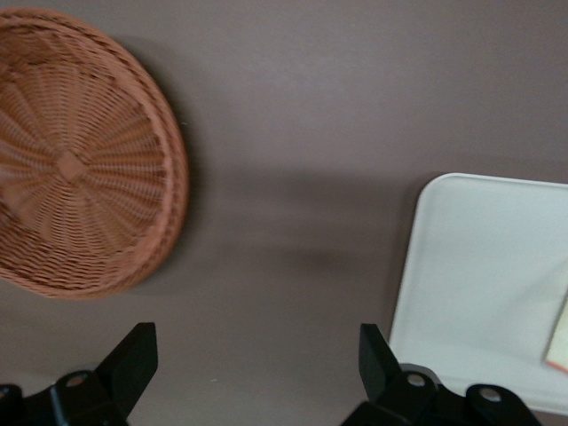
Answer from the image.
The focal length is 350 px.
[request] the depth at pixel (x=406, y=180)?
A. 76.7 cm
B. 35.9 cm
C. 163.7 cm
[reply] B
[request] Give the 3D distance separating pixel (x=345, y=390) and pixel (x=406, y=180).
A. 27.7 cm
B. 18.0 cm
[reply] A
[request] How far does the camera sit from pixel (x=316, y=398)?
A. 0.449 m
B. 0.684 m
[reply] A
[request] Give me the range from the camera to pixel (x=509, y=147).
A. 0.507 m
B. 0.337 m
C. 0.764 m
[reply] B
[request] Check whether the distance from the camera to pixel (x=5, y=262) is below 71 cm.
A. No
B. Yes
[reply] B
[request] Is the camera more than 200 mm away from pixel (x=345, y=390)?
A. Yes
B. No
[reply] A
